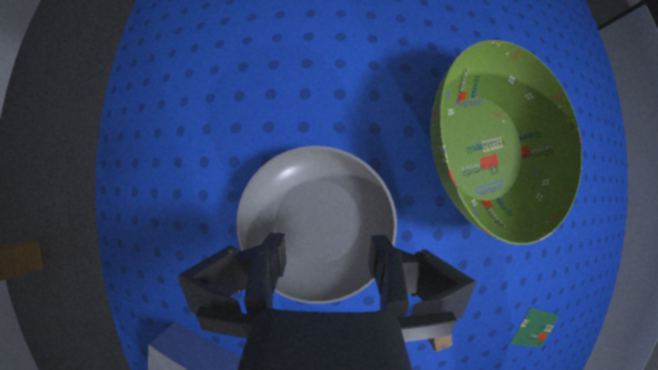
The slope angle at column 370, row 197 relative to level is 41°.
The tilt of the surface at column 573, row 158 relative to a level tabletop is 84°.
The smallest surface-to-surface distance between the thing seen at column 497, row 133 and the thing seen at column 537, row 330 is 14.2 cm.
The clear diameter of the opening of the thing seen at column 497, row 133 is 16.2 cm.
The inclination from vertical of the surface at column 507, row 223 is 27°.
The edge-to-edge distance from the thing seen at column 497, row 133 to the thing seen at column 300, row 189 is 3.9 cm.
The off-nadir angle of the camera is 0°.
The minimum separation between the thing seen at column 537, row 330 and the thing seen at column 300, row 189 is 22.8 cm.
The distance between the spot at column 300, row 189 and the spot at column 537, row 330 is 36.1 cm.
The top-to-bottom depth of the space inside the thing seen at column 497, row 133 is 6.4 cm.
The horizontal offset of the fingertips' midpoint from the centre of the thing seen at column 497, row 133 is 17.0 cm.
